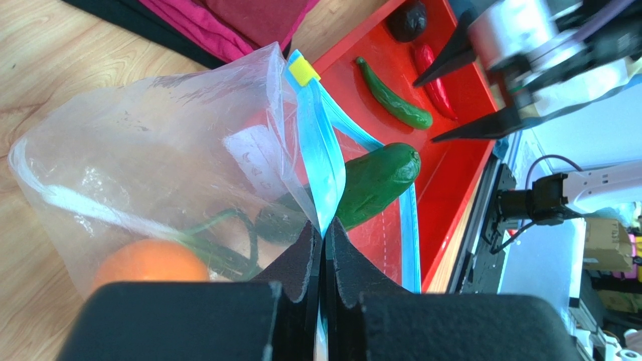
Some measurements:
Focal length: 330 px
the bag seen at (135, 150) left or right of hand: left
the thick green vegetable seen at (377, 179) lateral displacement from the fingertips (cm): right by 3
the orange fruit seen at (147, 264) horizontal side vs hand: left
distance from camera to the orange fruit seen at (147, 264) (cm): 23
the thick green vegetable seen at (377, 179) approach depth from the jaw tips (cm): 4
